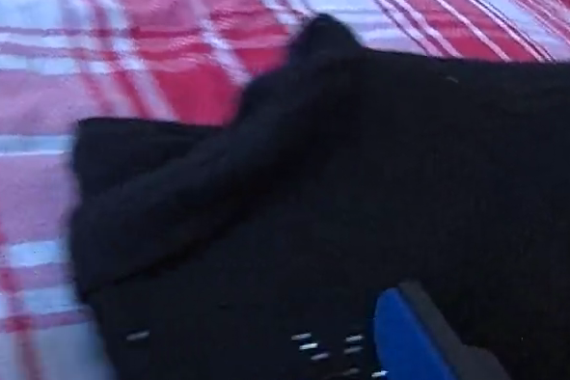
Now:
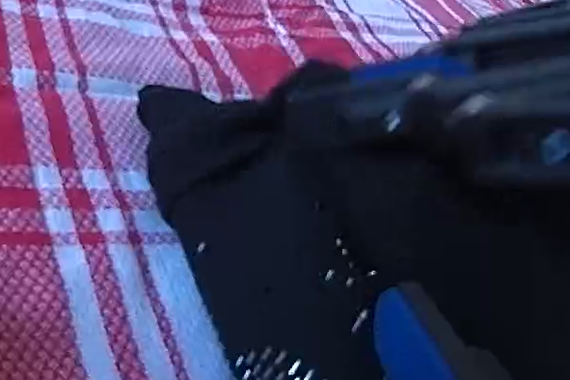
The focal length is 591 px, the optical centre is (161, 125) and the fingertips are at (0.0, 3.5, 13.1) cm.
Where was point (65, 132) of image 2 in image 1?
out of view
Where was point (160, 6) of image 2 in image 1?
[79, 35]
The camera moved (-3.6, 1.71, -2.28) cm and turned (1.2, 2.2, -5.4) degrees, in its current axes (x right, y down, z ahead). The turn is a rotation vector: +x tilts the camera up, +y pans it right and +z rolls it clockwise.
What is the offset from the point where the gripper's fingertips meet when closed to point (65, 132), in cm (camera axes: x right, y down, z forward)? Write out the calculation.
In image 1: out of view, so can't triangulate
Depth by eye ≈ 16.9 cm
Right of the camera = (x - centre x) * depth / focal length = (65 - 161) * 16.9 / 591 = -2.7 cm
Down from the camera = (y - centre y) * depth / focal length = (132 - 125) * 16.9 / 591 = 0.2 cm
From the fingertips = (right, down, depth) - fingertips = (-2.7, 0.2, 16.9) - (0.0, 3.5, 13.1) = (-2.7, -3.3, 3.8) cm
Would the fingertips close on that exact spot? no
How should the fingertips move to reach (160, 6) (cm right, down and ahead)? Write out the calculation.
In image 1: (79, 35)
Lens distortion: small
With the camera's turn undone = (79, 35) rotated by (-1.2, -2.2, 5.4) degrees = (64, 39)
Disparity in x = 64 - 160 = -96 px
Pixels from centre = 64 - 161 = -97 px
Depth = (focal length * move right - pixels from centre * move ahead) / disparity = (591 * (-3.6) - (-97) * (-2.28)) / (-96) = (-2127.6 - 221.16) / (-96) = -2348.76 / (-96) = 24.5 cm
Right of the camera = (x - centre x) * depth / focal length = (160 - 161) * 24.5 / 591 = 0.0 cm
Down from the camera = (y - centre y) * depth / focal length = (6 - 125) * 24.5 / 591 = -4.9 cm
From the fingertips = (right, down, depth) - fingertips = (0.0, -4.9, 24.5) - (0.0, 3.5, 13.1) = (0.0, -8.4, 11.4) cm
Would the fingertips close on that exact spot? no
